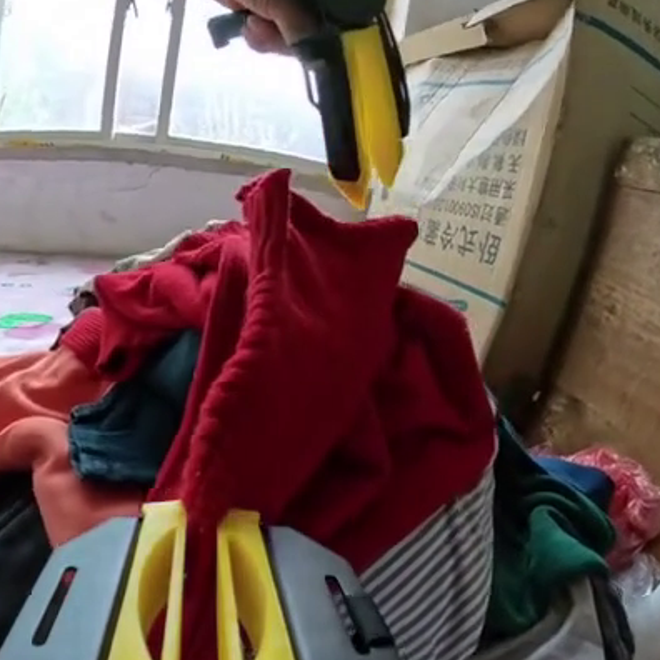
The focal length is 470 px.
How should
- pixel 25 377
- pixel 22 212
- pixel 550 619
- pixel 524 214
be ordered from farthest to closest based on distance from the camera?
pixel 22 212
pixel 524 214
pixel 25 377
pixel 550 619

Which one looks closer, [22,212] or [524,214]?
[524,214]

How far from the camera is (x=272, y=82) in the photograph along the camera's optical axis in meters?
2.49

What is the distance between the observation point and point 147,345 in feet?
1.64

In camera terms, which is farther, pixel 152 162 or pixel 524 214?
pixel 152 162

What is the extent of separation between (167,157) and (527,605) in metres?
2.33

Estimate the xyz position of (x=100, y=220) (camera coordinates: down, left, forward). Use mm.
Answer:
(-612, 1091, 2203)

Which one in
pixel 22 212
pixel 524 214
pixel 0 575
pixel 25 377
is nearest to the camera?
pixel 0 575

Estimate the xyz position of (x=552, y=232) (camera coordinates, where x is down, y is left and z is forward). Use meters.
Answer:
(-0.230, -0.477, 0.999)

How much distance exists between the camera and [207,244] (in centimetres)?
49.5

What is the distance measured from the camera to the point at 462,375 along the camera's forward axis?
44.3 centimetres

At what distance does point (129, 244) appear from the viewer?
2.28 m

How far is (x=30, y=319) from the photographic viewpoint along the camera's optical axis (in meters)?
1.18

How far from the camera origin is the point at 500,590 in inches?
16.04

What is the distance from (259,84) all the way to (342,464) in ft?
8.49

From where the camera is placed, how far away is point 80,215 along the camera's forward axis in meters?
2.17

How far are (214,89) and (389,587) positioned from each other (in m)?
2.65

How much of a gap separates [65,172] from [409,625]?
2443 millimetres

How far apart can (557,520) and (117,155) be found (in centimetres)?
232.4

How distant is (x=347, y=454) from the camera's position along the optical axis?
35.3 centimetres

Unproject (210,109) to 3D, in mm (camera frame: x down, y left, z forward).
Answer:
(-1228, 552, 2457)

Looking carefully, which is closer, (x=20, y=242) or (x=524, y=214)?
(x=524, y=214)

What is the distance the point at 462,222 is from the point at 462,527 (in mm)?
979
